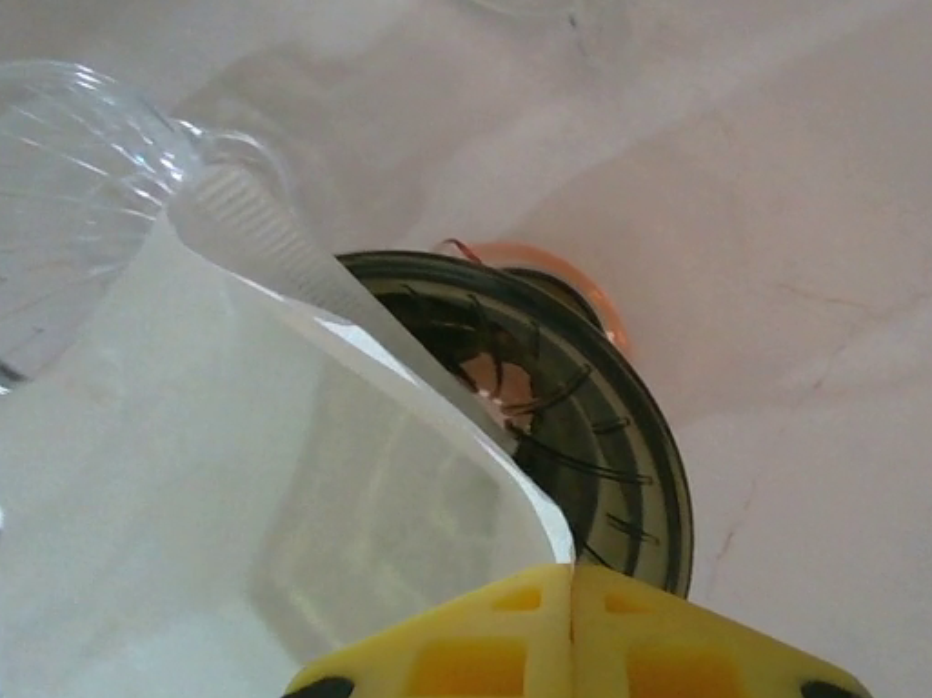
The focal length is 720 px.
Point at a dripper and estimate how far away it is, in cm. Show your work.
Pixel: (596, 437)
Opposite edges: (441, 255), (691, 562)
Apparent span = √((691 - 441)² + (562 - 255)²) = 396 px
Physical span ≈ 7.3 cm
Depth = focal length · physical span / apparent span = 720 · 7.3 / 396 = 13.3 cm
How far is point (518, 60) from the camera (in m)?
0.273
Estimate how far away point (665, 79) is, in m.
0.272
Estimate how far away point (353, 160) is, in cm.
28.2
